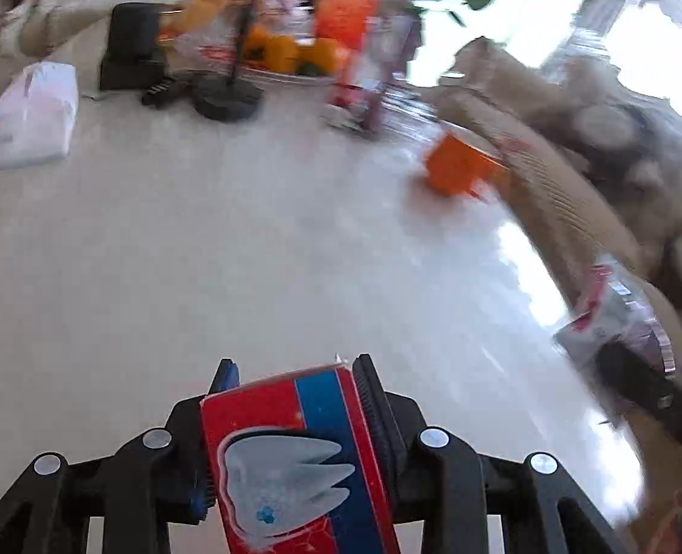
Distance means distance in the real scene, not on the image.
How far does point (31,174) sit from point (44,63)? 5.4in
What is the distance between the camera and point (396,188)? 17.2in
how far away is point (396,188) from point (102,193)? 12.6in
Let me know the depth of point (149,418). 6.8in
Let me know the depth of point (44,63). 9.9in
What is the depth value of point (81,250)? 8.7in
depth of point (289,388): 3.3in
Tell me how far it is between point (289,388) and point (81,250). 8.9in
